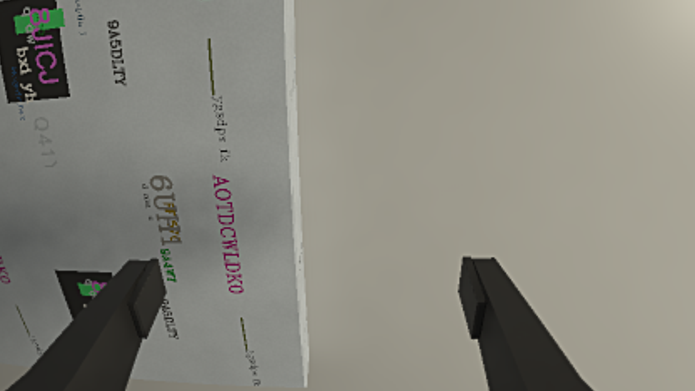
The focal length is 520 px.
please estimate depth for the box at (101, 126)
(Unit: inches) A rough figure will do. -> 6 in
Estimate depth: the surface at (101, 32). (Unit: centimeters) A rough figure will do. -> 13 cm
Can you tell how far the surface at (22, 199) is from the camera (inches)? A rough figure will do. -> 6 in
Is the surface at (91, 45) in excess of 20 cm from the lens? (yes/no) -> No
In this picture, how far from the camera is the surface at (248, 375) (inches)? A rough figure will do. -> 8 in
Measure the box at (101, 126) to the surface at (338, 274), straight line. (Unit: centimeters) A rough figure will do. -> 10 cm
